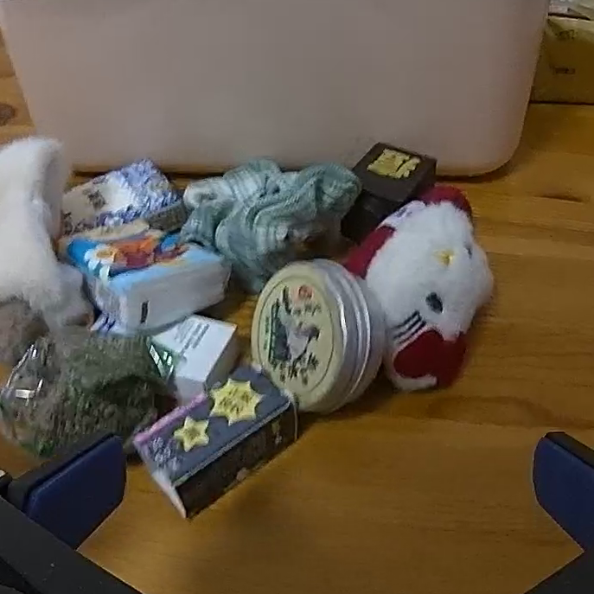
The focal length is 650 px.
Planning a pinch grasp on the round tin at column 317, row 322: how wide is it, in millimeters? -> From the image, the width of the round tin at column 317, row 322 is estimated at 54 millimeters.
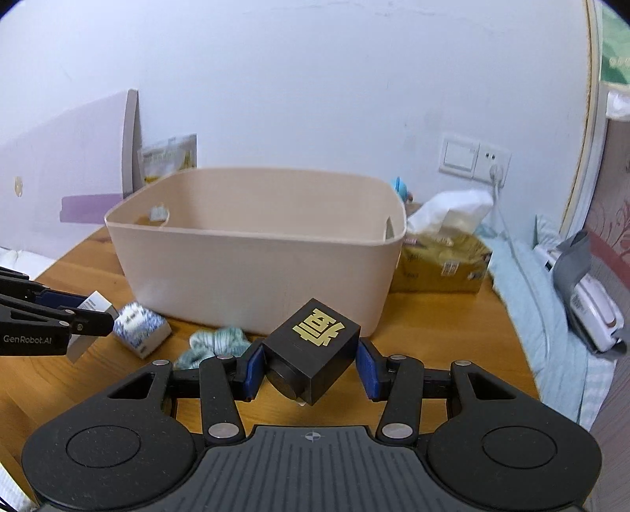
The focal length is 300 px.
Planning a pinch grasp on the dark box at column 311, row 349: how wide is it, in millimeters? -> From the image, the width of the dark box at column 311, row 349 is estimated at 45 millimeters.
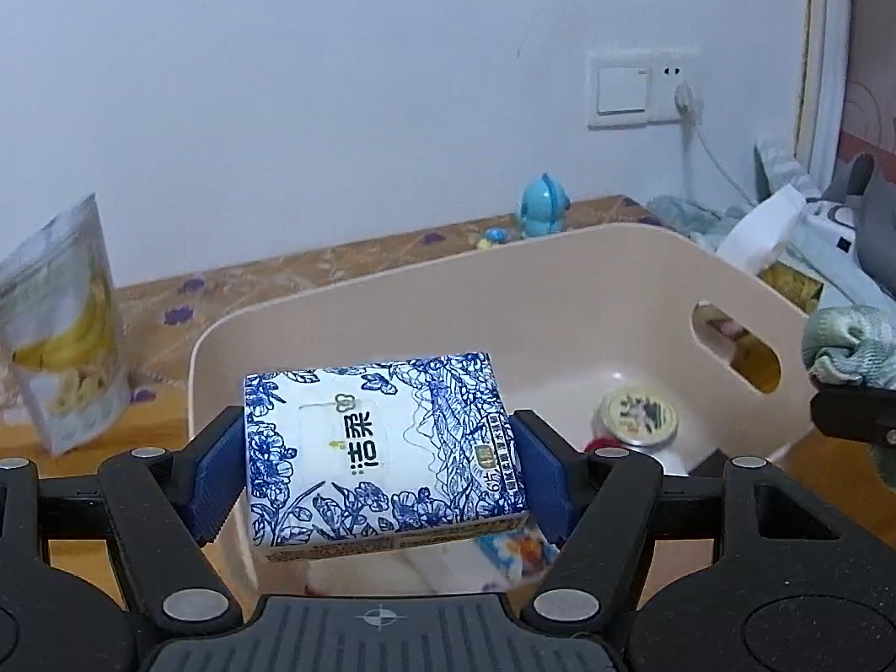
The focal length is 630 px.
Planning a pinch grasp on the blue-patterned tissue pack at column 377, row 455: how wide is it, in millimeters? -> From the image, the width of the blue-patterned tissue pack at column 377, row 455 is estimated at 59 millimeters.
